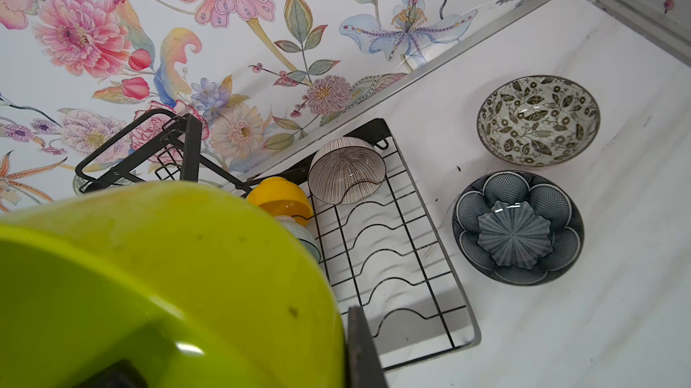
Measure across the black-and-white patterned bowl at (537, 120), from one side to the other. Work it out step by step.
Real span ~ 10.6 cm
Edges: (538, 75), (538, 166)
Span in pixels = 166 - 75 = 91 px
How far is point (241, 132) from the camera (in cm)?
59.0
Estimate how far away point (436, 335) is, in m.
0.329
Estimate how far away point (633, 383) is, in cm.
25.7
